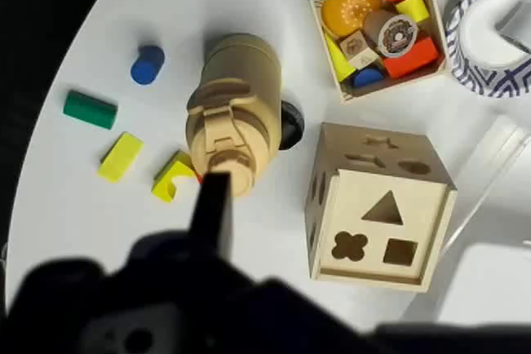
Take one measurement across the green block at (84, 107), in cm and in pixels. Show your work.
Real size ≈ 6.2 cm
Opposite edges: (65, 100), (114, 118)
Size in pixels = √((114 - 65)² + (118 - 100)²) = 52 px
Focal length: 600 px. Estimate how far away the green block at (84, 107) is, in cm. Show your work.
Depth = focal length × real size / size in pixels = 600 × 6.2 / 52 = 71.5 cm
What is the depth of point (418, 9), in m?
0.683
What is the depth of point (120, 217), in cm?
82.0
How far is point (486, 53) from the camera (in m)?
0.730
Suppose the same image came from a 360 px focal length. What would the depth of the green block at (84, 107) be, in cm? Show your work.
Depth = focal length × real size / size in pixels = 360 × 6.2 / 52 = 42.9 cm
